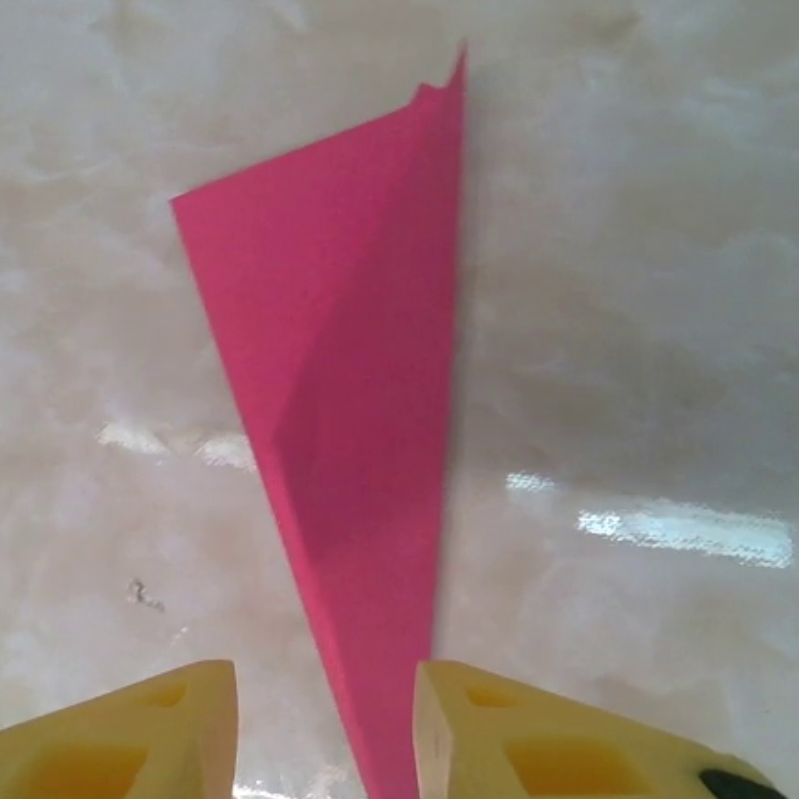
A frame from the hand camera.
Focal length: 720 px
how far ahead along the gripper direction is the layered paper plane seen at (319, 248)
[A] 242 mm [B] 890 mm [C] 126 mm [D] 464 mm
C
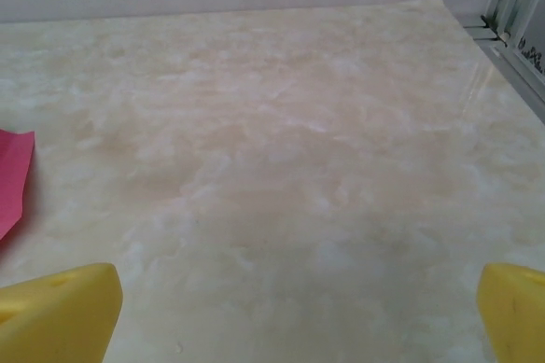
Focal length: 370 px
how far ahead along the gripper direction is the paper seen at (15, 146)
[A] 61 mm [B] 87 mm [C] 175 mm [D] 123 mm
C
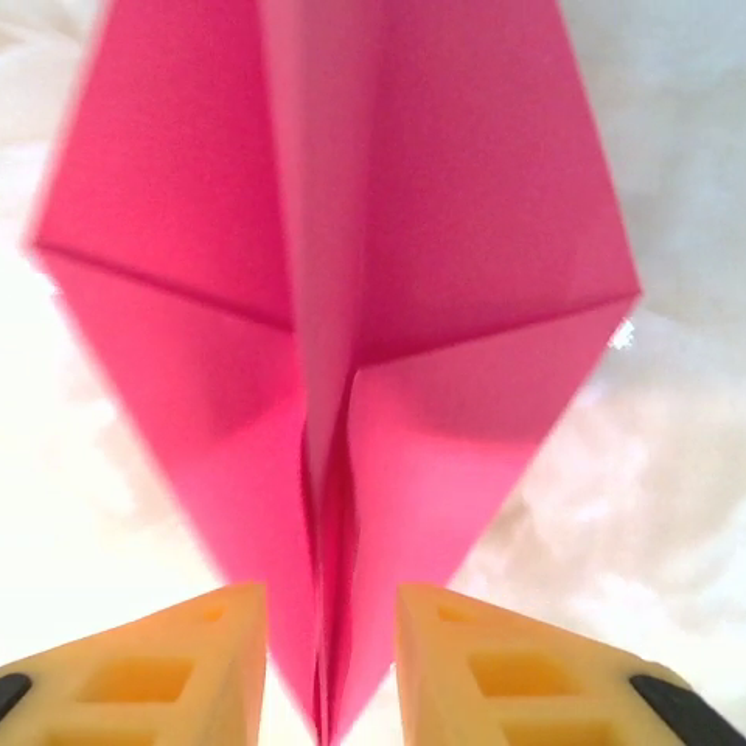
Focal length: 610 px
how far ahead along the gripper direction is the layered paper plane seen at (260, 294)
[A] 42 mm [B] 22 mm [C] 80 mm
A
